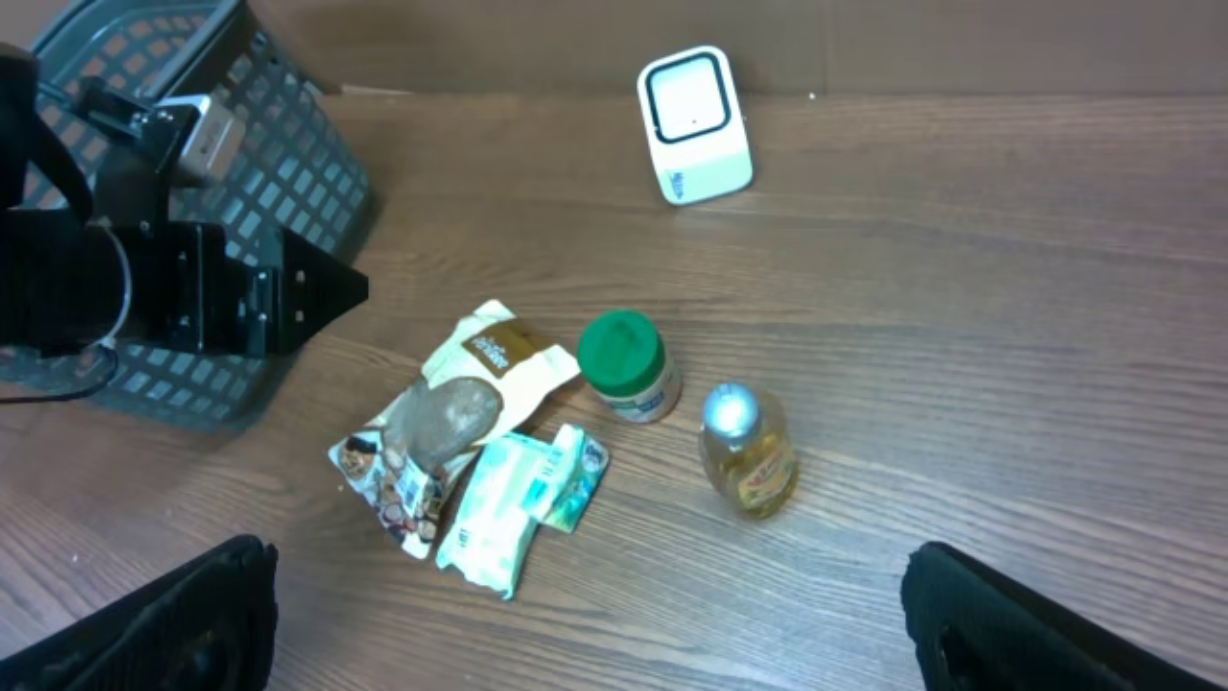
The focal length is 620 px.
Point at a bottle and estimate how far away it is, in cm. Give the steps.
Position in the image: (749, 453)
Edge pixels: (704, 461), (788, 438)
Apparent size = √((788 − 704)² + (461 − 438)²) = 87 px
Real size ≈ 5.3 cm
Depth = focal length × real size ÷ apparent size = 620 × 5.3 ÷ 87 = 37.8 cm
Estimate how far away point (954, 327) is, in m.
0.487
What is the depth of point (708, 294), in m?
0.573
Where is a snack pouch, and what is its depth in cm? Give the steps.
Position in the image: (492, 373)
Edge pixels: (373, 508), (523, 325)
Apparent size = √((523 − 373)² + (508 − 325)²) = 237 px
Real size ≈ 21.4 cm
Depth = focal length × real size ÷ apparent size = 620 × 21.4 ÷ 237 = 56.0 cm
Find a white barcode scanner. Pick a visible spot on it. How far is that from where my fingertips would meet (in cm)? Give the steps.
Where the fingertips would meet: at (606, 569), depth ≈ 9.5 cm
White barcode scanner: at (687, 95), depth ≈ 58.9 cm
Ahead = object depth − fingertip depth = 58.9 − 9.5 = 49.4 cm
Right of the fingertips ≈ 7.6 cm
Down from the fingertips ≈ -26.9 cm
Total distance = √(ahead² + right² + down²) = √(49.4² + 7.6² + (-26.9)²) = 56.8 cm
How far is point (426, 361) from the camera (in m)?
0.599
